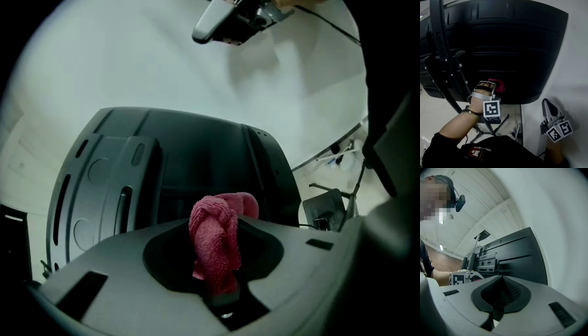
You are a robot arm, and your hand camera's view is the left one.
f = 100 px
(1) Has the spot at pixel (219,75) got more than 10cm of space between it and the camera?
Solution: Yep
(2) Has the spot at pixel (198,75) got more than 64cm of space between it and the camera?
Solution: Nope
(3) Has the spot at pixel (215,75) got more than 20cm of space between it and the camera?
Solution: Yep
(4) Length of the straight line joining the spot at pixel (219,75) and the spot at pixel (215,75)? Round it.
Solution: 2cm
